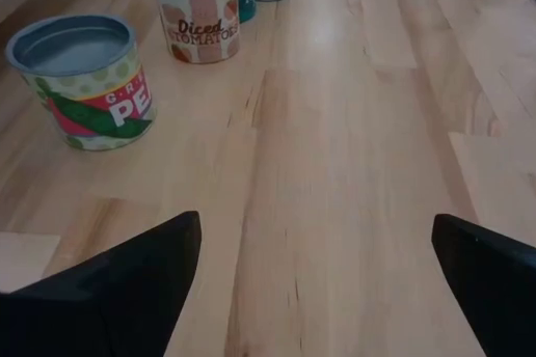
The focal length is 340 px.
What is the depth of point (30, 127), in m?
0.223
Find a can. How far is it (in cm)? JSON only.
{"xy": [71, 52], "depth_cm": 19.8}
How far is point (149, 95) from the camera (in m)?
0.226
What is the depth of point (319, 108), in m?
0.257
